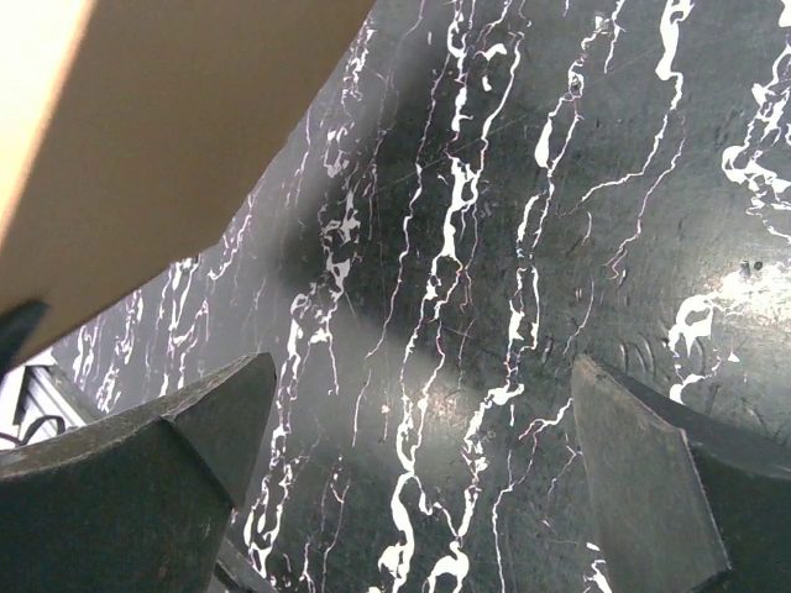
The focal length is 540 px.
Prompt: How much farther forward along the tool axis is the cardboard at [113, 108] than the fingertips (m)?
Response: 0.105 metres from the fingertips.

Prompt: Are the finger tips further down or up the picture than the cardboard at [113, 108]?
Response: The finger tips are further down in the picture.

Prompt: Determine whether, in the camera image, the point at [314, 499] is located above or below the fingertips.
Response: The point at [314, 499] appears below the fingertips in the camera image.

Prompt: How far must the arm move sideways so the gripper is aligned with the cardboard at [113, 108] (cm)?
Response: Maybe 11.8 centimetres left.

